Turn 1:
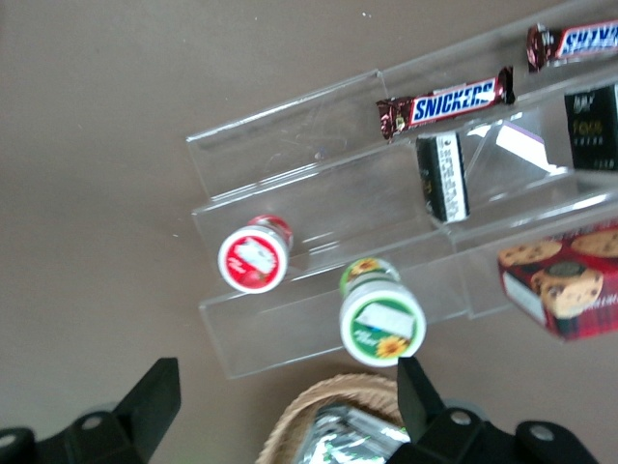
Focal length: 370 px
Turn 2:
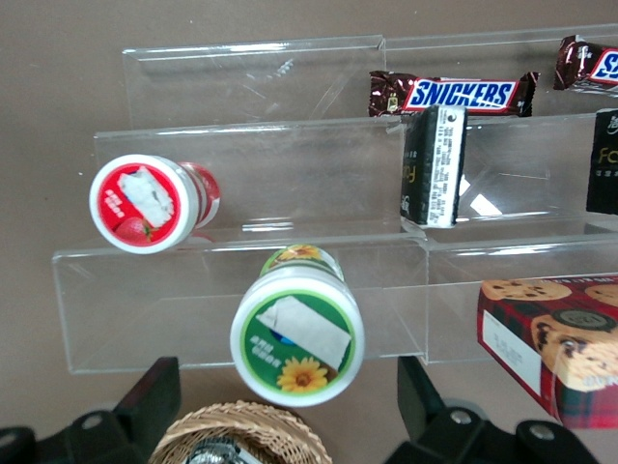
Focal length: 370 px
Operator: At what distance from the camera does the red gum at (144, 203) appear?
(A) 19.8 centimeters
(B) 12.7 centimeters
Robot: A
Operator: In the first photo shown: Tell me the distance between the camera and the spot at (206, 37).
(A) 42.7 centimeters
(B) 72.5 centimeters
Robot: A
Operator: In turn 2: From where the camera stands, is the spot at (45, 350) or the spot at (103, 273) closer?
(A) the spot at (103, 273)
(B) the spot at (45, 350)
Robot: A
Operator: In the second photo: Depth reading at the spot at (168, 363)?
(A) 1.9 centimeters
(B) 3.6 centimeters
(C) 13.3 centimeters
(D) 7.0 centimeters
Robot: C
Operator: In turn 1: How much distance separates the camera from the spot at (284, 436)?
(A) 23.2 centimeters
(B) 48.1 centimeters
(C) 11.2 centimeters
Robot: B
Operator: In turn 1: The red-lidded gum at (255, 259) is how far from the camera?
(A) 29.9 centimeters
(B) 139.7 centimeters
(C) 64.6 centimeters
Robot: A
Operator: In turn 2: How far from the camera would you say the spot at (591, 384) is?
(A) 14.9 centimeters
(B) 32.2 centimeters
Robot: A
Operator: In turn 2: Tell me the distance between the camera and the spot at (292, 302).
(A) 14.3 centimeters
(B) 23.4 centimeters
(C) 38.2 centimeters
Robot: A
